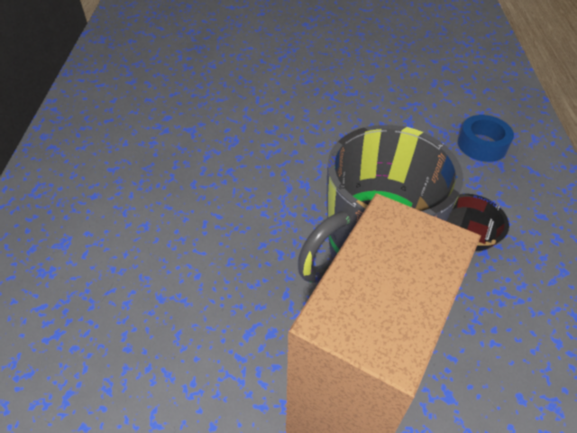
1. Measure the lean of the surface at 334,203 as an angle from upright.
3°
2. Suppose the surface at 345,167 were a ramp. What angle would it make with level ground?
86°
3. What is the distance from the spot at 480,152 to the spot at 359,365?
0.365m
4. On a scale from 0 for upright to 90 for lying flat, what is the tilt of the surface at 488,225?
90°
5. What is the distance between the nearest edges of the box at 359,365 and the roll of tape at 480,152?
0.253m
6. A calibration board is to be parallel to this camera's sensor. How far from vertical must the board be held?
49°
